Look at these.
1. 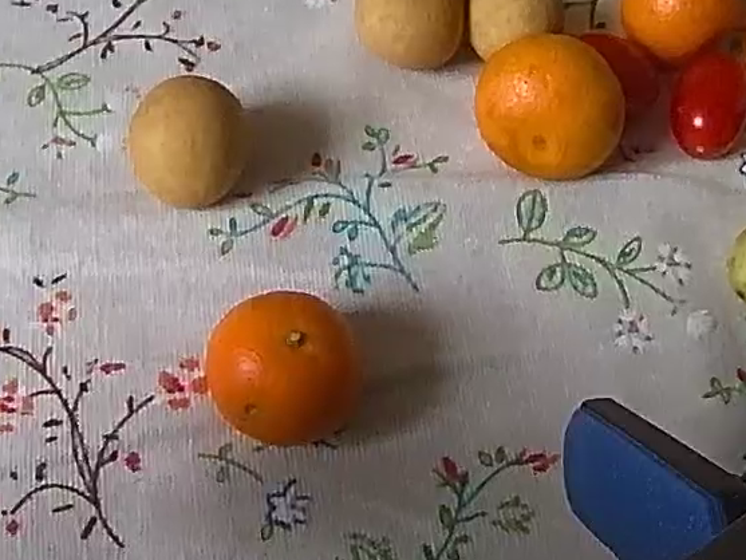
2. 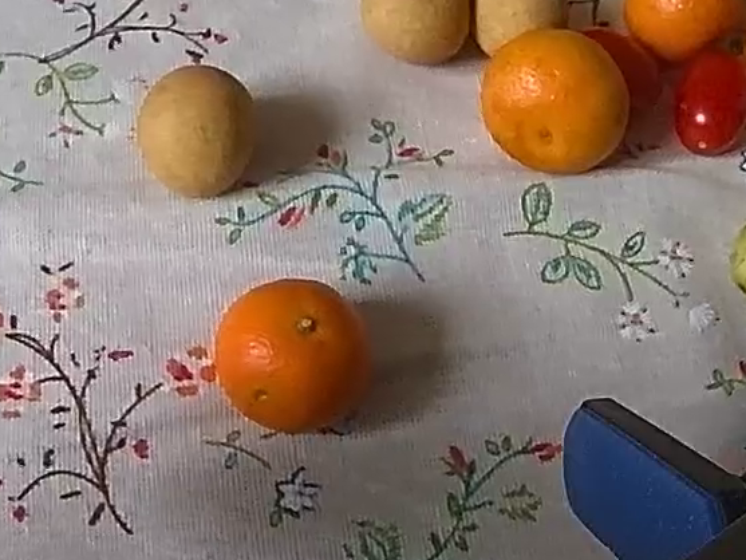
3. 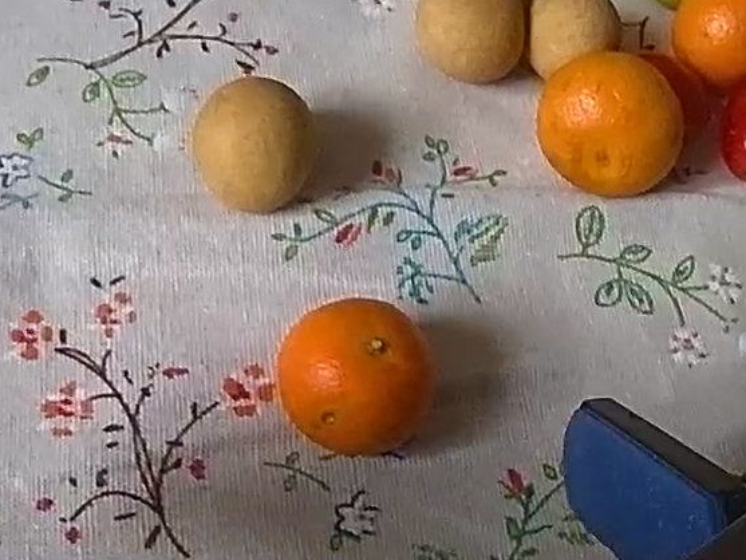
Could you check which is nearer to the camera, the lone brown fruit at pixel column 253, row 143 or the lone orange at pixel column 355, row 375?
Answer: The lone orange
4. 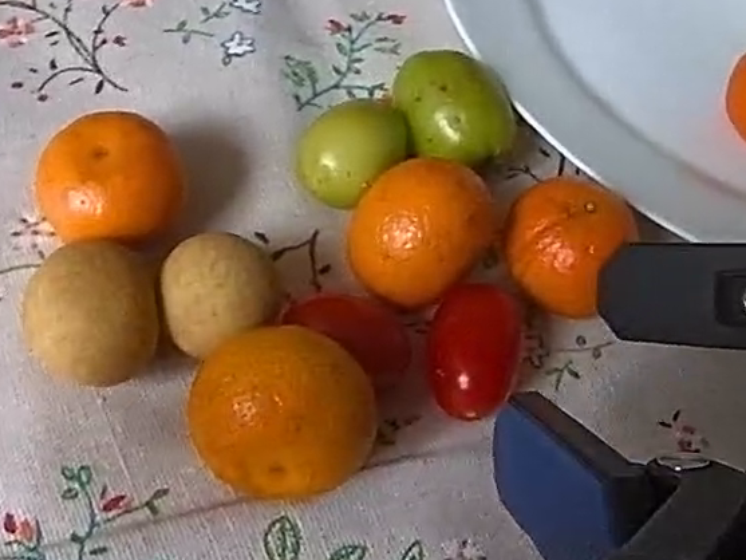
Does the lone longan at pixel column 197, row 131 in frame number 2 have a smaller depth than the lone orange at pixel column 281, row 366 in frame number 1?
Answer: Nope
